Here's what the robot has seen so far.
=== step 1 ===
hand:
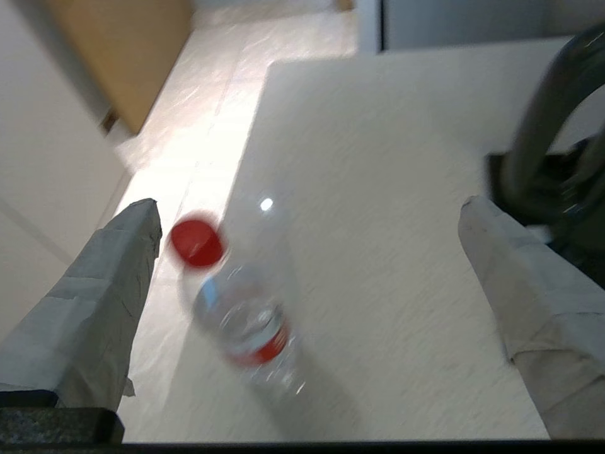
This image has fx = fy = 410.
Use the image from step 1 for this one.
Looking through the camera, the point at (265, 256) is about 49.0 centimeters away.
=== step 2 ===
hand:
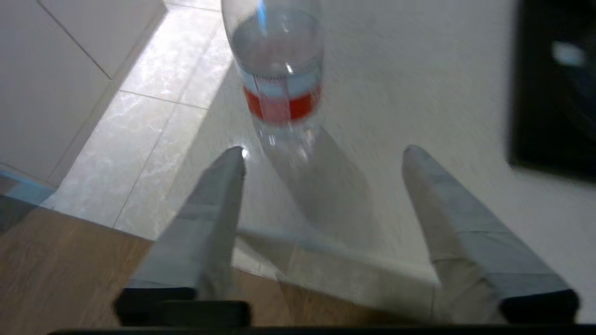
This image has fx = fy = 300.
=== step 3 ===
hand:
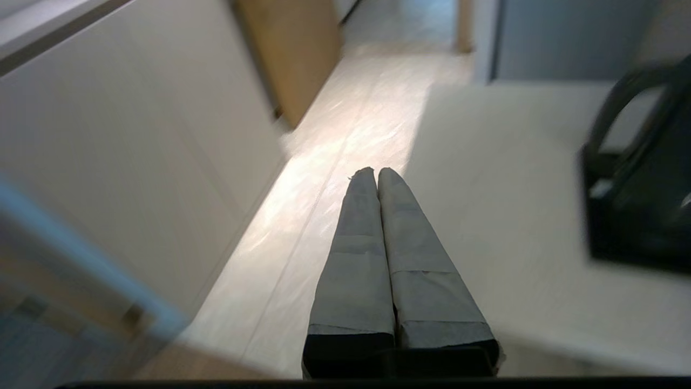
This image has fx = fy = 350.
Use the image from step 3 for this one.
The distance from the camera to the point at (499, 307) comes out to 50.7 centimeters.
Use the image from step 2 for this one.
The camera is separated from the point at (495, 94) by 32.8 centimeters.
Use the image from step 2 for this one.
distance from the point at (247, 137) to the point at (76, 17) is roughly 148.0 centimeters
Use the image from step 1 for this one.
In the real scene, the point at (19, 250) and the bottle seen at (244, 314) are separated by 153.6 centimeters, point to point.
